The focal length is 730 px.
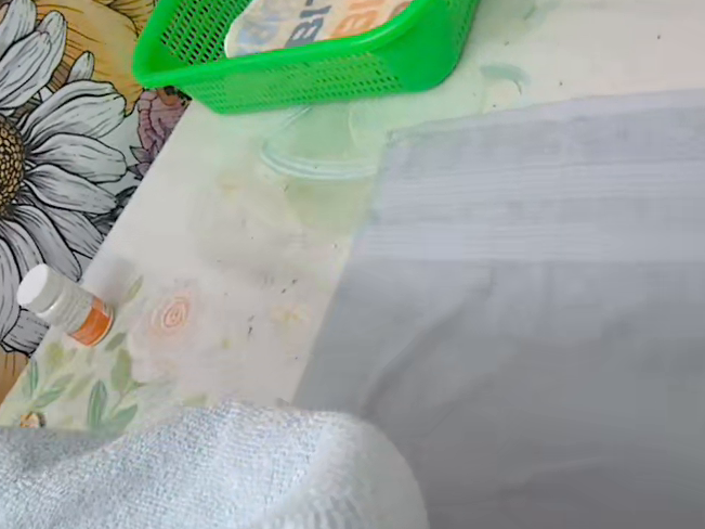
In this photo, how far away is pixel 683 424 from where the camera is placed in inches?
15.28

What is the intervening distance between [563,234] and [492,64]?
0.589 ft

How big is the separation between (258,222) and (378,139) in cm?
13.1

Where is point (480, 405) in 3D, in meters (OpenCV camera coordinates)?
(0.079, 0.084, 0.457)

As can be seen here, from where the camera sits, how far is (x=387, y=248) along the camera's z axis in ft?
1.85

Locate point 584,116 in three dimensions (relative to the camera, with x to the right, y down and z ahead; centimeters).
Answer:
(16.5, -9.7, 52.2)

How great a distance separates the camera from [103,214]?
0.85m

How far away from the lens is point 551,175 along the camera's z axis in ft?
1.69

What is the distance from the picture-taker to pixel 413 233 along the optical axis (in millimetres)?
556

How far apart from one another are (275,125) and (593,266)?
375mm

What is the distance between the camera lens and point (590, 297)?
45.2 centimetres

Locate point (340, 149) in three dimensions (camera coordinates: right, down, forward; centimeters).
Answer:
(-1.2, -9.5, 65.2)

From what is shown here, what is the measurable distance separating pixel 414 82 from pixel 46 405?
45.4cm

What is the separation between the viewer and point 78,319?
27.11 inches

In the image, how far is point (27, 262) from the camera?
79.4 centimetres

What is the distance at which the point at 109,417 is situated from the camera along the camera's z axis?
0.65 meters

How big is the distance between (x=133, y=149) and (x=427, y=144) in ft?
1.37
